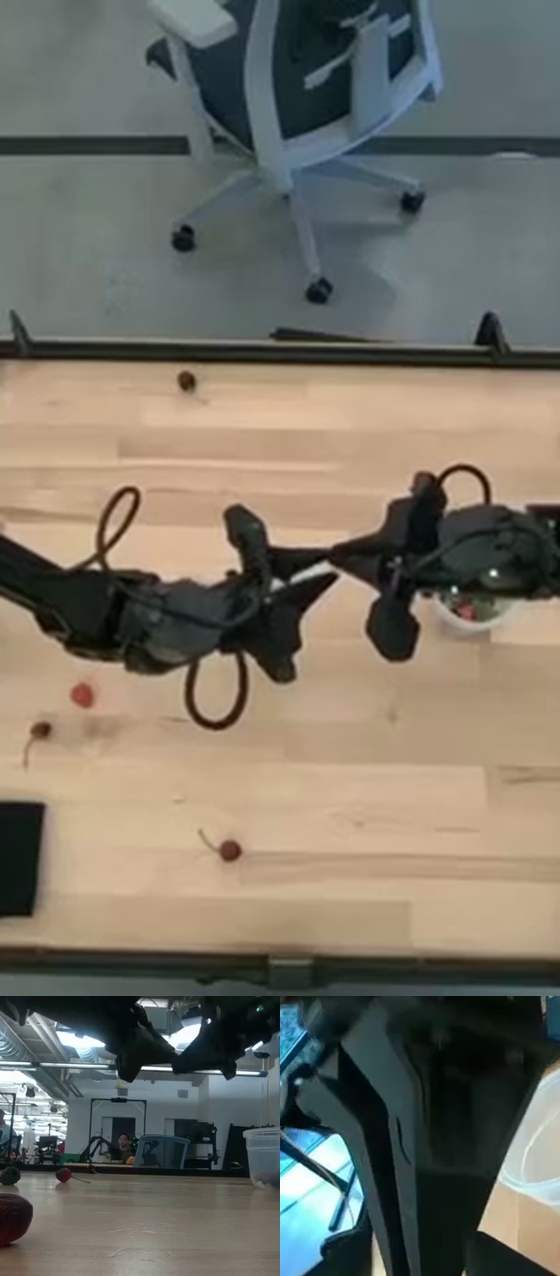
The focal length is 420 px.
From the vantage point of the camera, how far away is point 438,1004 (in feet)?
0.359

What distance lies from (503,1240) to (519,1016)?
29.3 cm

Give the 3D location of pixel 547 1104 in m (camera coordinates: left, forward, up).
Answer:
(-0.097, 0.333, 0.023)

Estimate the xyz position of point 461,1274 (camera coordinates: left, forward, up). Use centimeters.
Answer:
(-1.2, 12.2, -4.1)

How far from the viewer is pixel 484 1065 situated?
0.417 feet

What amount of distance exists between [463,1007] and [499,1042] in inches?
0.68

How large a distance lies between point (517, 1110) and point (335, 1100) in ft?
0.197

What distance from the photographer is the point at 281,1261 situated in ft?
10.832

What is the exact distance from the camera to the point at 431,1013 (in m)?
0.112

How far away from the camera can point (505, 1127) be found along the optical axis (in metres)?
0.128

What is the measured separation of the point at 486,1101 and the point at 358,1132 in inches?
1.66

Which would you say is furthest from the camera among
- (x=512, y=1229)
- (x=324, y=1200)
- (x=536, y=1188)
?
(x=324, y=1200)

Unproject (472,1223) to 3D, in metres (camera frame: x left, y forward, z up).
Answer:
(-0.015, 0.124, -0.026)

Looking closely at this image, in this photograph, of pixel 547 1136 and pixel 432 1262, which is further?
pixel 547 1136

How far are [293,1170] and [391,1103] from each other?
4.704m

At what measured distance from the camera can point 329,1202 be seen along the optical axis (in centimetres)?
329.0

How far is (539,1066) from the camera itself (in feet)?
0.430

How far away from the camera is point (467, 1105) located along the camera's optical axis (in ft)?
0.409

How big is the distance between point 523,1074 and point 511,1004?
22 mm

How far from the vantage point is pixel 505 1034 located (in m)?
0.120

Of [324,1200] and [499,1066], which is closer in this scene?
[499,1066]

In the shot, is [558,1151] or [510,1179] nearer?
[510,1179]

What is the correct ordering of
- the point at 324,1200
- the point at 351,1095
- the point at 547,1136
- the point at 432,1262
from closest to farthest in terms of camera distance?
1. the point at 432,1262
2. the point at 351,1095
3. the point at 547,1136
4. the point at 324,1200
